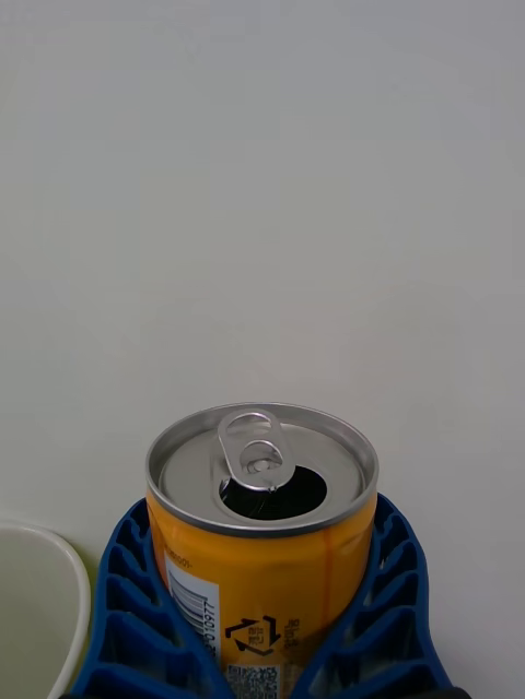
<question>Looking at this photo, what's the depth of the spot at (18, 339)?</question>
<answer>The depth is 25.8 centimeters.</answer>
<question>Figure out whether the spot at (354, 68) or the spot at (258, 308) is nearer the camera.</question>
<answer>The spot at (354, 68) is nearer.</answer>
<question>So how far away from us is the spot at (335, 357) in this picture?</question>
<answer>Around 19.7 centimeters.</answer>
<question>What's the z-distance of the spot at (69, 390) from the camera?</question>
<answer>Around 26.0 centimeters.</answer>
<question>In this picture, how far from the camera is the spot at (181, 20)?</question>
<answer>That's 17.8 centimeters.</answer>
<question>Where along the depth axis is the spot at (417, 133), counting from the camera?</question>
<answer>Roughly 16.4 centimeters.</answer>
<question>Estimate the real-world distance between the spot at (181, 20) and the spot at (69, 390).</question>
<answer>Looks like 19.9 centimeters.</answer>
